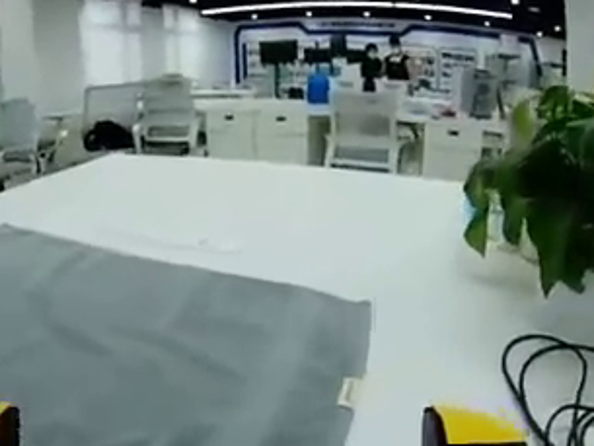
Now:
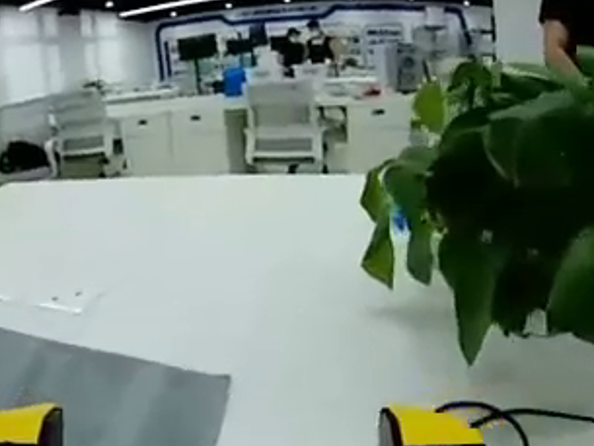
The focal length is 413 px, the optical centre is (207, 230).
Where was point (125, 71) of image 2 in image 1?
[203, 67]
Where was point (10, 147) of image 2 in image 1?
[97, 126]
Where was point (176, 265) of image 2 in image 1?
[305, 227]
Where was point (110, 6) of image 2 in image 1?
[193, 3]
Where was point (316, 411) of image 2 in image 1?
[436, 329]
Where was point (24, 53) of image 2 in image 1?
[105, 39]
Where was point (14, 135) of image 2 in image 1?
[101, 115]
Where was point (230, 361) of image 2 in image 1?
[368, 292]
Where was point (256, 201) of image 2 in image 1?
[360, 189]
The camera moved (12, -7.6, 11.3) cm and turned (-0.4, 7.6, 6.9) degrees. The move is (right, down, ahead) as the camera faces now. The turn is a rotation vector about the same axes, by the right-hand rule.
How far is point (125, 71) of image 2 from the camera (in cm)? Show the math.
Same point in image 1: (203, 67)
Lens distortion: too large to triangulate
Depth by eye ≈ 568.3 cm
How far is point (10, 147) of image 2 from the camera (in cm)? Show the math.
Same point in image 1: (97, 126)
Lens distortion: too large to triangulate
Depth by eye ≈ 266.8 cm
